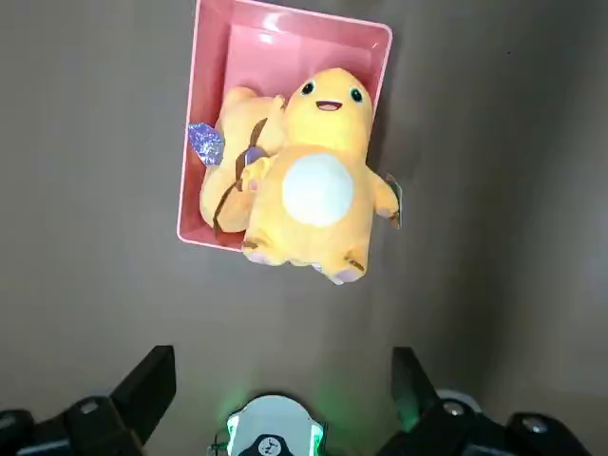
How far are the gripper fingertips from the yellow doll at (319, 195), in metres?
Estimated at 0.248 metres.

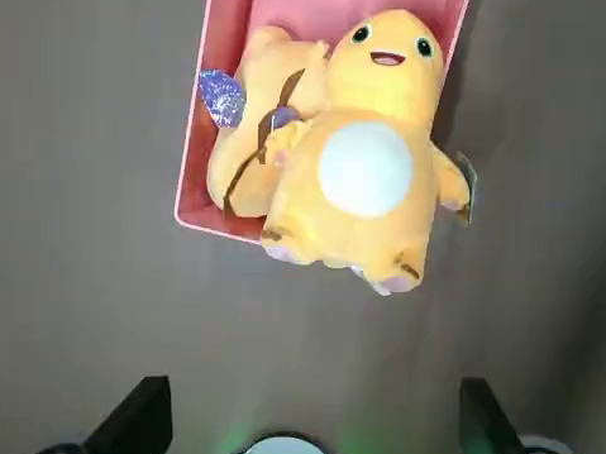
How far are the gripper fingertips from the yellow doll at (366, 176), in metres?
Estimated at 0.252 metres.

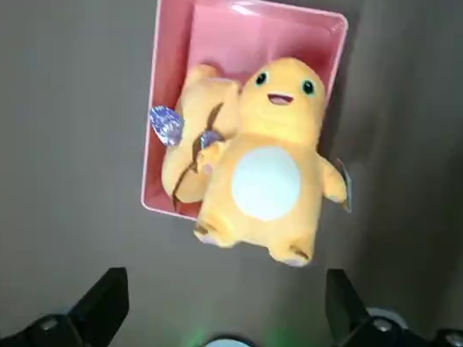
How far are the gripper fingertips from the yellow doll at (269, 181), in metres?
Estimated at 0.217 metres.

